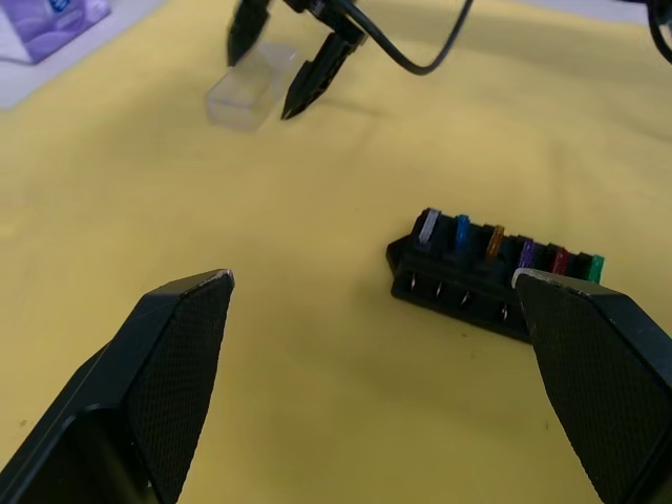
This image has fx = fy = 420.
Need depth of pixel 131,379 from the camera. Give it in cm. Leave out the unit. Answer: 5.8
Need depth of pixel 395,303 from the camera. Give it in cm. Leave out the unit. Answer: 23.0
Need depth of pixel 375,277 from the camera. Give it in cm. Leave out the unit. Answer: 24.1
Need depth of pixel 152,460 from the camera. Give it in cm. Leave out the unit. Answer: 6.2
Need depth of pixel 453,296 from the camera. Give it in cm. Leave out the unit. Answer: 21.7
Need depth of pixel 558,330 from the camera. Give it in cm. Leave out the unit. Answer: 8.3
